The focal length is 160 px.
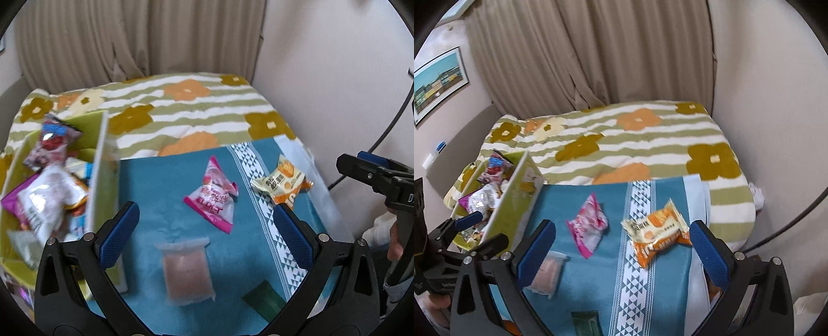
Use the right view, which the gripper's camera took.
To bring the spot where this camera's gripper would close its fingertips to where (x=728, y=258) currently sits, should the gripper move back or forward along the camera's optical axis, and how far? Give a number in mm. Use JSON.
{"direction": "back", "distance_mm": 68}

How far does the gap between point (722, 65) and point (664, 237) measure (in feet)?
3.96

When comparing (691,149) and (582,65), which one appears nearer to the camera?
(691,149)

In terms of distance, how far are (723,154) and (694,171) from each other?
184 mm

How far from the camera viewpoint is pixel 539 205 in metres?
0.40

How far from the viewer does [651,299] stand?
8.62 inches

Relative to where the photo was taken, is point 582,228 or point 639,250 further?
point 582,228

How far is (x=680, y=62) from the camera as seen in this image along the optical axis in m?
0.95

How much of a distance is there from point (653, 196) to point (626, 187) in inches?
2.95

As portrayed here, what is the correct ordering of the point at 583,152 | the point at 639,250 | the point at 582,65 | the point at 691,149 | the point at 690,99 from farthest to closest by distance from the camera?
1. the point at 690,99
2. the point at 582,65
3. the point at 583,152
4. the point at 691,149
5. the point at 639,250

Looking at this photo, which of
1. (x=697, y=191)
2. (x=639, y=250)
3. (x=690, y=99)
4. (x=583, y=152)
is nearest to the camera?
(x=639, y=250)

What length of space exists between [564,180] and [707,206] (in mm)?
609

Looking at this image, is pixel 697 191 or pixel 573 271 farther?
pixel 697 191

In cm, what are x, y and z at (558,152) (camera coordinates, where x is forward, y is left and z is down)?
(87.2, 36.4, -14.0)

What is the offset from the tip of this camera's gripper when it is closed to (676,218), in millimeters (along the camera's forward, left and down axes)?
(136, -99, 38)

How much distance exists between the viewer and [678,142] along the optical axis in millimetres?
746

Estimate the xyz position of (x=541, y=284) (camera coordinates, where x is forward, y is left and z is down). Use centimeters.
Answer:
(23.2, 15.8, 21.4)

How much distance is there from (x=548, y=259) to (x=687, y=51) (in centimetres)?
143.2

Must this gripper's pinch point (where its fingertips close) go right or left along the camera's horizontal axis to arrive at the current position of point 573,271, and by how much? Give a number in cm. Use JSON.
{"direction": "left", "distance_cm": 9.7}

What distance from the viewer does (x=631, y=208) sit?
1.170ft

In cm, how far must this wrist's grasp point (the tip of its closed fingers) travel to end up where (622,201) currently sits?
24.7

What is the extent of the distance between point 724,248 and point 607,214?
12.04 inches

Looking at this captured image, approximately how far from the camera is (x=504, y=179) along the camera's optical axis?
1.202ft

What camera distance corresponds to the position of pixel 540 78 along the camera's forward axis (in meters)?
1.10

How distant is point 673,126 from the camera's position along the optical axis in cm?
84.8

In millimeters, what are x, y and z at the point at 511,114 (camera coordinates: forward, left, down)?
(1319, 1178, -669)

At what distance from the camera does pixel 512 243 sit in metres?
0.29
